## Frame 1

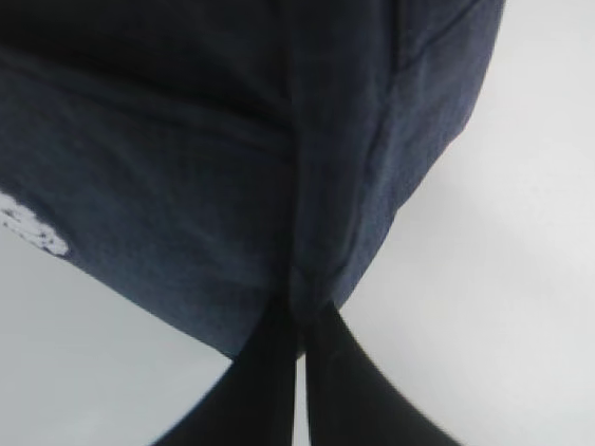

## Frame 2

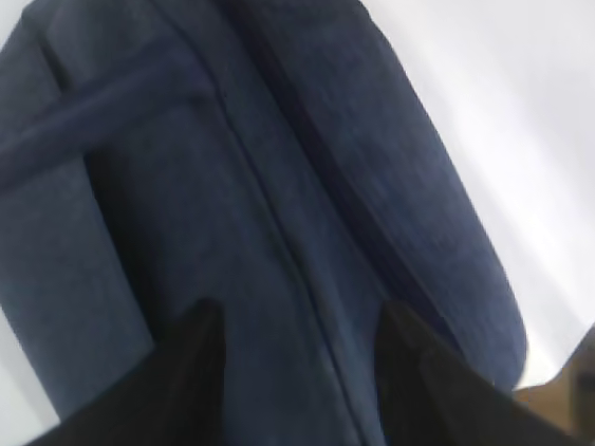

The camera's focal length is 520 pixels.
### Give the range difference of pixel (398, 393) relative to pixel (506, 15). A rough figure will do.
about -17 inches

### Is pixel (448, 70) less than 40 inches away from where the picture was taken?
yes

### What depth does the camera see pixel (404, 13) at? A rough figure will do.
about 18 inches

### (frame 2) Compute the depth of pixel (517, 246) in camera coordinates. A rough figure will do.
about 19 inches

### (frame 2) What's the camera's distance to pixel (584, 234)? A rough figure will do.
about 21 inches

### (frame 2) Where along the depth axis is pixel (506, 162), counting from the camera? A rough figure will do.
about 19 inches

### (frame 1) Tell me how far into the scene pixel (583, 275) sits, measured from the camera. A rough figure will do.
about 8 inches

